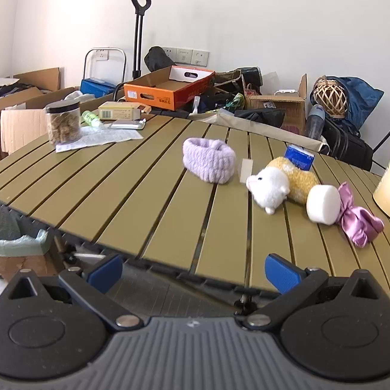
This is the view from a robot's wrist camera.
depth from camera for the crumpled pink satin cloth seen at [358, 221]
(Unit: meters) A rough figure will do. Estimated at 0.28 meters.
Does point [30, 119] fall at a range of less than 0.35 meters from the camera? no
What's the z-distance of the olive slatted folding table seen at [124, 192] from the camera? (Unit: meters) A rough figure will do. Depth: 0.33 meters.
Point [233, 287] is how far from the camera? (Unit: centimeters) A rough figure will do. Close to 22 centimeters.
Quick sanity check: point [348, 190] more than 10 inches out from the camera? yes
